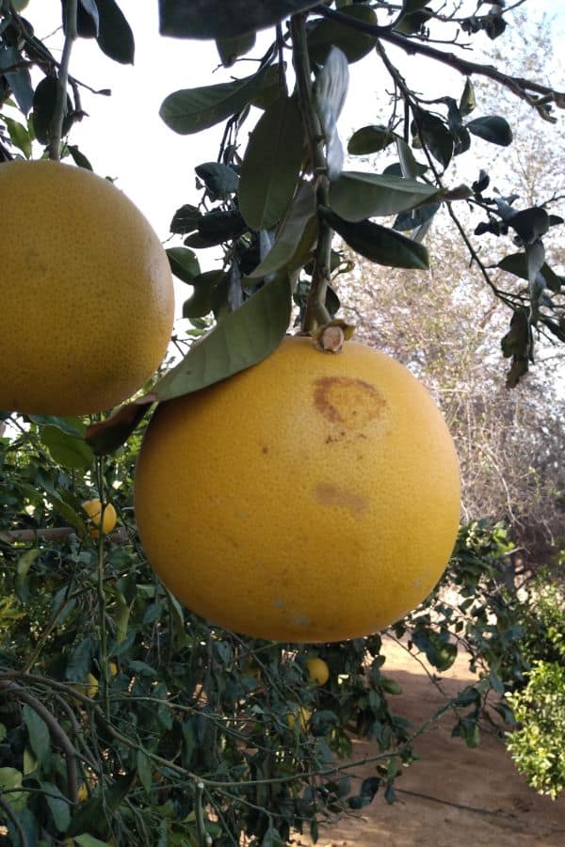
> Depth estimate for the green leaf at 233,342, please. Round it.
22 inches
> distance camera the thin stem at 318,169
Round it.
22 inches
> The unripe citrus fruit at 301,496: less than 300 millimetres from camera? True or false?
False
